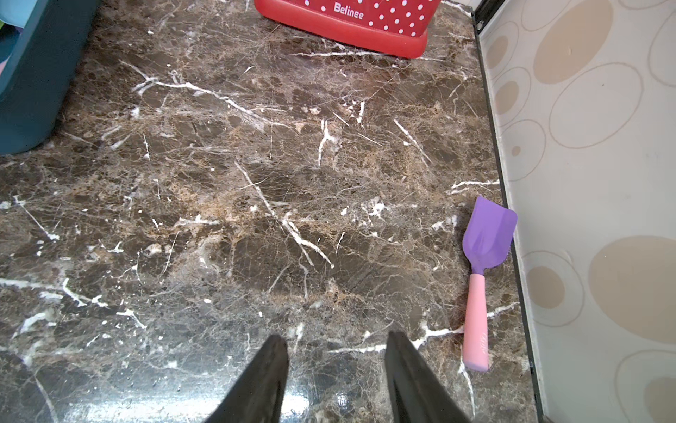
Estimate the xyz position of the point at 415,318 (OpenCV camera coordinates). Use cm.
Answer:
(9.7, 12.4, 29.0)

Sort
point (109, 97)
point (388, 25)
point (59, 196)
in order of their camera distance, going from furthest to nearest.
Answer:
point (388, 25) > point (109, 97) > point (59, 196)

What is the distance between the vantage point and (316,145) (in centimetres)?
32.9

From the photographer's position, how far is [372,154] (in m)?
0.344

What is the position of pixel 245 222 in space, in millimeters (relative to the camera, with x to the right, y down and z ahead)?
(-108, 14, 281)

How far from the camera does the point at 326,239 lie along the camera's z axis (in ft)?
0.968

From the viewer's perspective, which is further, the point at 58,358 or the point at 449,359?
the point at 449,359

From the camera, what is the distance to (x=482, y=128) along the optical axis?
40.2 cm

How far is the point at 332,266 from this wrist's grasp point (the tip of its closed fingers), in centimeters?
19.3

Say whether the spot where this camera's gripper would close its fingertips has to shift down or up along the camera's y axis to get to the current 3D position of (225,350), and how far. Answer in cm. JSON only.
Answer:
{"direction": "down", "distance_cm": 8.3}

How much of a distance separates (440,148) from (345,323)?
27.9cm

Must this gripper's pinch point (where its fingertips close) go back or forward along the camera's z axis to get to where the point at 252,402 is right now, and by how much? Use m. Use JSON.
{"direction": "back", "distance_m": 0.034}

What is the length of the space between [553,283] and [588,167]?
161mm

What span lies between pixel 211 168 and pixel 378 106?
25.6cm

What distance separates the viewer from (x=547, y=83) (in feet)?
1.280

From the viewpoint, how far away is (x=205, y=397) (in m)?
0.229

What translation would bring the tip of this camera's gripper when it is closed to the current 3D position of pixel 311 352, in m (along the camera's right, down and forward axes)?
(-0.028, 0.094, 0.163)

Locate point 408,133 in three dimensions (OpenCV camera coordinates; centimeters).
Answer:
(11.2, -11.2, 36.8)

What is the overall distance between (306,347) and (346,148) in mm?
241

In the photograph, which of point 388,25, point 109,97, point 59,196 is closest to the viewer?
point 59,196

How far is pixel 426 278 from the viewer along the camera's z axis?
30.7 cm

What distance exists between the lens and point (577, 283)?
1.062 ft

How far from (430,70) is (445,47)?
72mm

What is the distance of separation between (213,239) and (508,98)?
0.565 metres

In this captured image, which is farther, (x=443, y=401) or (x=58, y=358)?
(x=58, y=358)

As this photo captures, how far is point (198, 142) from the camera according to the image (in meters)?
0.296

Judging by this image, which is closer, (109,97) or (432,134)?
(109,97)
